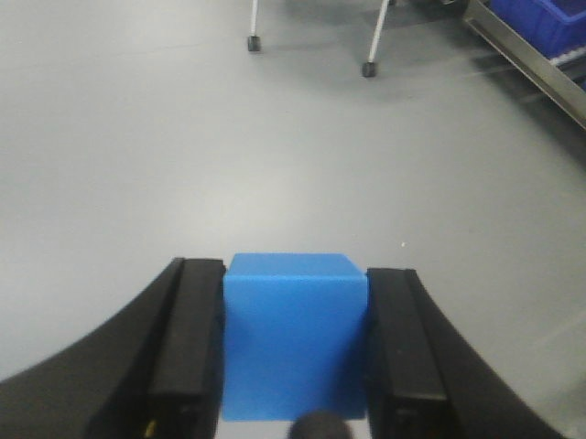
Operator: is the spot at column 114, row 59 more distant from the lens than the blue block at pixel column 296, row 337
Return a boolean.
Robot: True
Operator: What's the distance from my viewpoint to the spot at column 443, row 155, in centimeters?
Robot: 149.2 cm.
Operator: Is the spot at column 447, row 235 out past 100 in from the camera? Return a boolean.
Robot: False
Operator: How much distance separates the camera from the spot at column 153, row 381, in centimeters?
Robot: 8.3 cm.
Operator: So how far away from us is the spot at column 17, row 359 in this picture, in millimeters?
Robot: 1030 mm.
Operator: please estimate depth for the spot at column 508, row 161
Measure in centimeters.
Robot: 149.2 cm.
